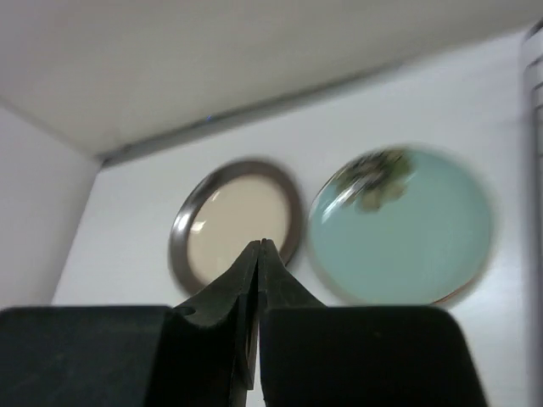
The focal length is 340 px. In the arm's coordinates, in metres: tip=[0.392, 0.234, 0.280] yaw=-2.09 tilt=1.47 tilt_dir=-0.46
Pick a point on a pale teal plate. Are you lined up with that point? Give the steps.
Pale teal plate: pixel (413, 250)
Where the gripper would land if lowered vertically: (391, 343)
Error right in the image ≈ 0.041 m
Error up in the image ≈ 0.089 m
Image right, in the arm's axes = (cos(yaw), sin(yaw)) = (cos(-2.09), sin(-2.09)) = (-0.496, -0.868)
Image up, in the arm's axes = (-sin(yaw), cos(yaw)) = (0.868, -0.496)
Move = error right × image right + error up × image up = 0.041 × (-0.496, -0.868) + 0.089 × (0.868, -0.496) = (0.057, -0.080) m
Goal = tip + move = (0.392, 0.234) + (0.057, -0.080) = (0.449, 0.154) m
Distance to move = √(0.057² + (-0.080)²) = 0.098 m
Lined up (within 0.02 m)? 0.098 ≥ 0.02, so no
